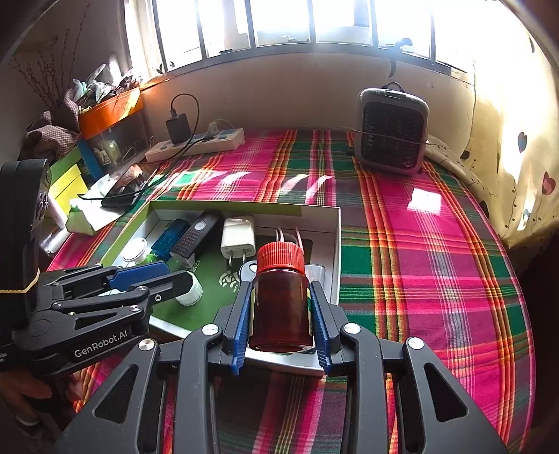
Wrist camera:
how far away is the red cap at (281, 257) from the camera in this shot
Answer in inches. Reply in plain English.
4.4 in from the camera.
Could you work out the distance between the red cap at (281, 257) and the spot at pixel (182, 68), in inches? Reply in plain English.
Somewhere around 24.3 in.
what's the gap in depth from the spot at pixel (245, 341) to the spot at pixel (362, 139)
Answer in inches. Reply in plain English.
About 8.1 in.
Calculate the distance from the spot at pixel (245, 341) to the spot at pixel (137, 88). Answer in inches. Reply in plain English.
Around 28.6 in.
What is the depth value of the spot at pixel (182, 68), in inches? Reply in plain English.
Depth: 16.4 in.
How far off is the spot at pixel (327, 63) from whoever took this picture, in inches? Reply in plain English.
13.8 in.
